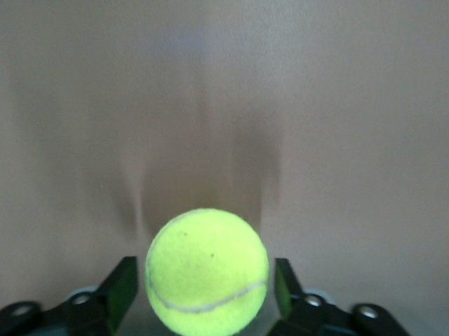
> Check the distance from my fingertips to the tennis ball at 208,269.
4.1 centimeters
